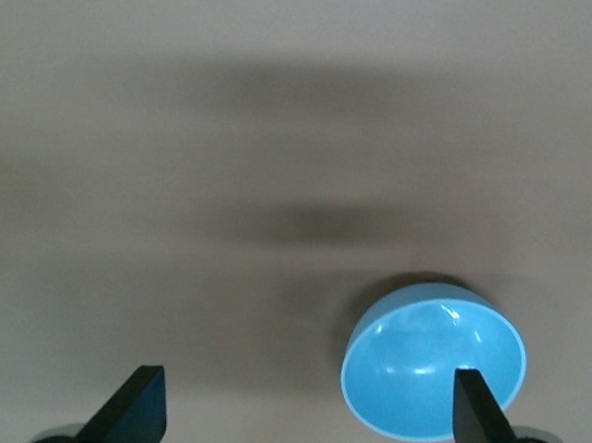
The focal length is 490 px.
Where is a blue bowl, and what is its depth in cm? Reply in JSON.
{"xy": [430, 330], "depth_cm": 38.9}
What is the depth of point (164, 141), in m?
0.333
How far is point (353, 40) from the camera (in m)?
0.311
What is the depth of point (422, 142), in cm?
33.8
